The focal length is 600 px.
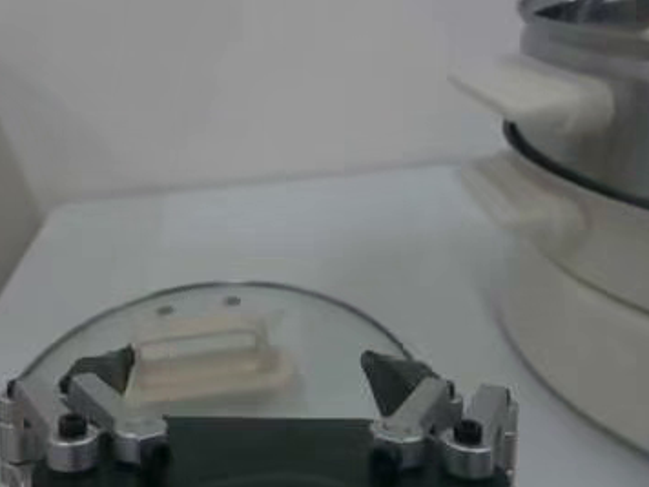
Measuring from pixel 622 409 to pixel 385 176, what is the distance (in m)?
0.386

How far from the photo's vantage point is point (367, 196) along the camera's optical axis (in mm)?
647

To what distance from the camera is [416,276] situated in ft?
1.691

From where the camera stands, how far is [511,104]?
29.1 cm

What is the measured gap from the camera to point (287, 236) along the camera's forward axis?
0.580m

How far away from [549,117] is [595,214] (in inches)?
2.27

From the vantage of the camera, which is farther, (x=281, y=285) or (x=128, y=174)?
(x=128, y=174)

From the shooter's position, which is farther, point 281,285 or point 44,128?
point 44,128

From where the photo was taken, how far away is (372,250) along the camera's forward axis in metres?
0.552

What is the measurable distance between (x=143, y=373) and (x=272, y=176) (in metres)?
0.375

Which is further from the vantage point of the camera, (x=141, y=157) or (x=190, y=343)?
(x=141, y=157)

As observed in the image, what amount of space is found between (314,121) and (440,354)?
33.7 cm

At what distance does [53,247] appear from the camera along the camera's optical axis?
22.72 inches

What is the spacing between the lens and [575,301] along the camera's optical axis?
35.3 cm

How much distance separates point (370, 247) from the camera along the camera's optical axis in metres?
0.558

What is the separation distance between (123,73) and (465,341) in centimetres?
44.2

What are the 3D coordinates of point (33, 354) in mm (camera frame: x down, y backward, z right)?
(85, -433, -222)

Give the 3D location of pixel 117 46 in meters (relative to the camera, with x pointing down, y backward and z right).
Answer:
(-0.211, -0.607, -0.221)

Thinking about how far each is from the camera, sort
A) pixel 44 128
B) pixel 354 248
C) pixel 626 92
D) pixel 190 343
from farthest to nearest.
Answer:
pixel 44 128 → pixel 354 248 → pixel 190 343 → pixel 626 92

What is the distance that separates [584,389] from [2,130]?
61.1 centimetres

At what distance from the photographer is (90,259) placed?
21.79 inches

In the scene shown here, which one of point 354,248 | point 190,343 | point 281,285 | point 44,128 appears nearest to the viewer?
point 190,343

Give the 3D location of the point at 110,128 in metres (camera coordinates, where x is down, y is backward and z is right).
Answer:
(-0.130, -0.647, -0.243)
